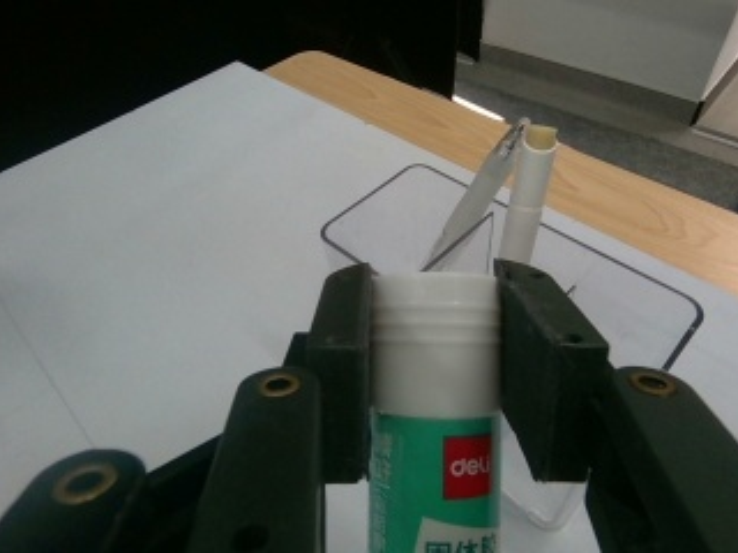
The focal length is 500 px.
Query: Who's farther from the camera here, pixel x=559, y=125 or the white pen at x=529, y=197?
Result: pixel x=559, y=125
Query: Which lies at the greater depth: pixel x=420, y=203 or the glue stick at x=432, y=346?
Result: pixel x=420, y=203
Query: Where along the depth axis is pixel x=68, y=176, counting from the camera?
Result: approximately 16.7 inches
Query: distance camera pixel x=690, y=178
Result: approximately 51.5 inches
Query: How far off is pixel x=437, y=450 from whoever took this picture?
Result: approximately 3.4 inches
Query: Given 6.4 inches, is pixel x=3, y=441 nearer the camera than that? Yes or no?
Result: no
